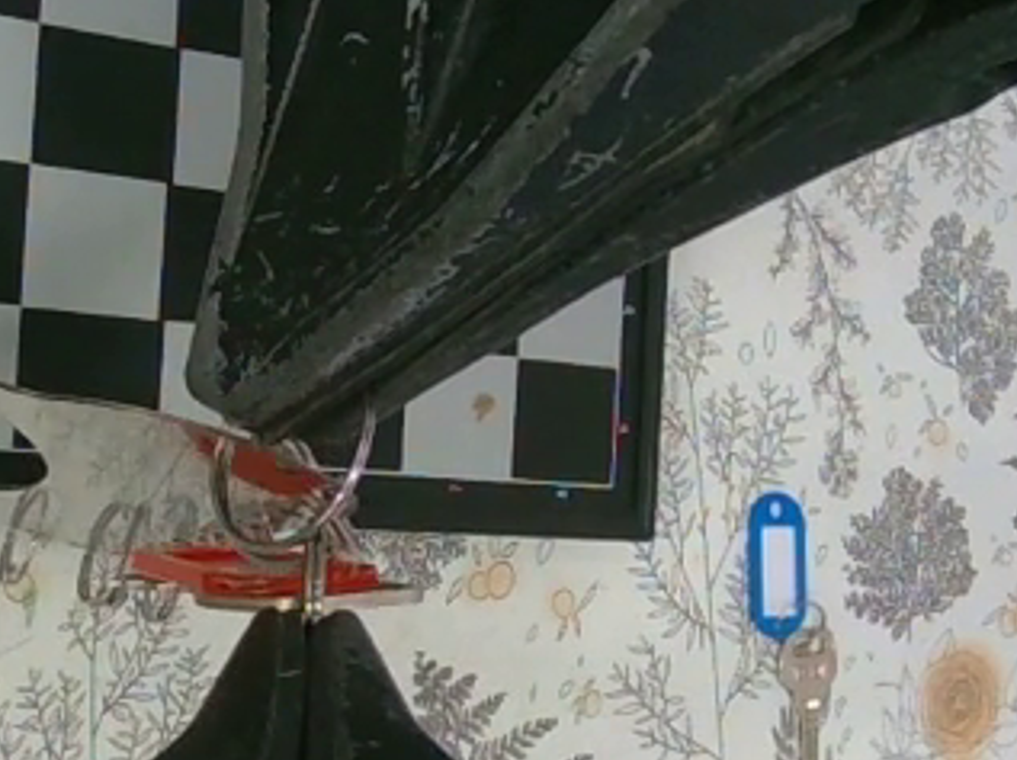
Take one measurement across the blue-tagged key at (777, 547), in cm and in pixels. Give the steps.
Real size ≈ 4.9 cm
Endpoints: (777, 492), (777, 639)
Size in the image = 639 - 492 = 147 px
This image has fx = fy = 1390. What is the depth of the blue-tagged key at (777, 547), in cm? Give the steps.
Depth = focal length · real size / size in the image = 1390 · 4.9 / 147 = 46.3 cm
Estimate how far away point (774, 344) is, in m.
0.466
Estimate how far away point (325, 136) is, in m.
0.137
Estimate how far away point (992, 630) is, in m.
0.508
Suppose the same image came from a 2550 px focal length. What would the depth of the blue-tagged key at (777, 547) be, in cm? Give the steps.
Depth = focal length · real size / size in the image = 2550 · 4.9 / 147 = 85.0 cm
